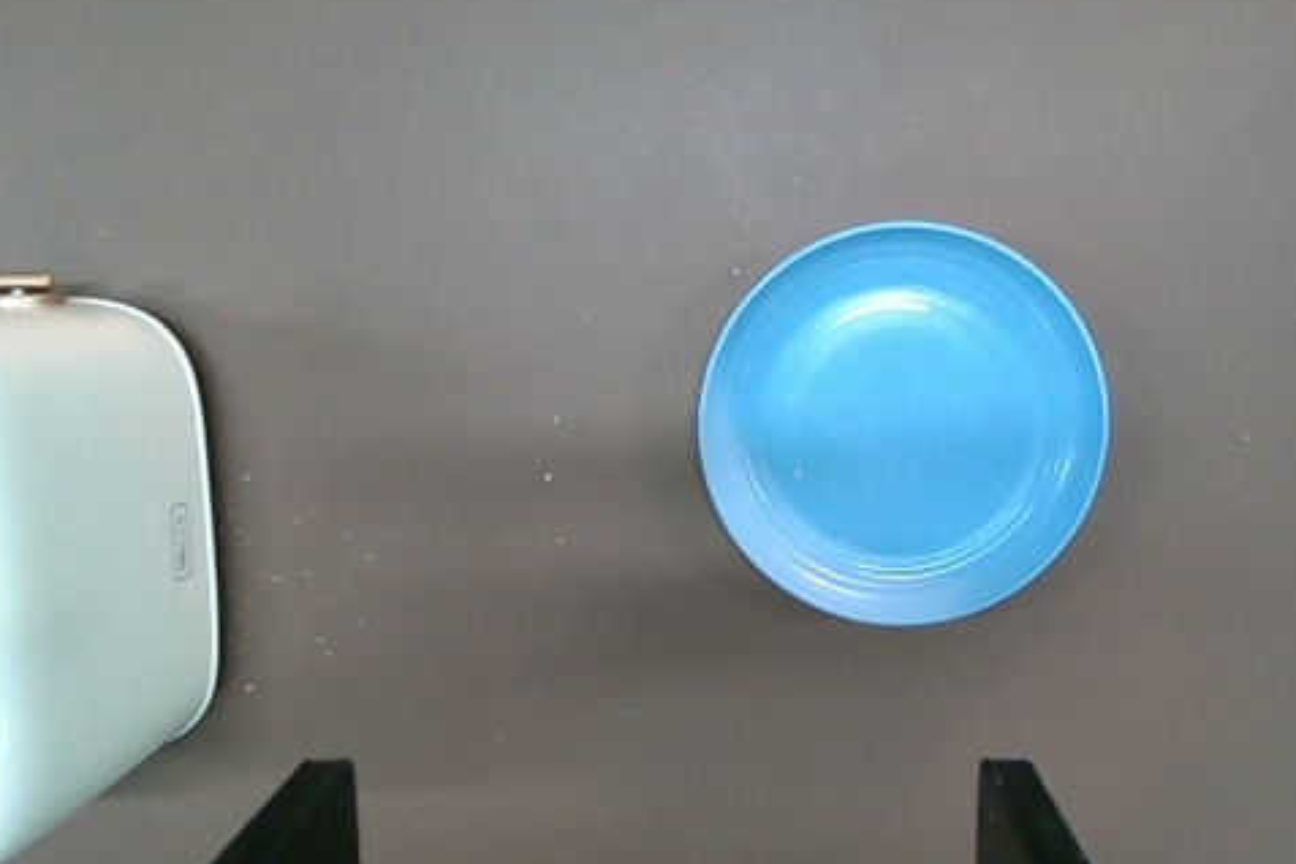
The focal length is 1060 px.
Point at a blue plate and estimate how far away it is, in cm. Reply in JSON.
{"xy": [906, 392], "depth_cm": 52.5}
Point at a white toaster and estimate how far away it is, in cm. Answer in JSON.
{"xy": [36, 528], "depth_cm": 40.5}
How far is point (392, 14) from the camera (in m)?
0.516
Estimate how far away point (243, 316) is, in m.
0.535
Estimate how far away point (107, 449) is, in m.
0.449
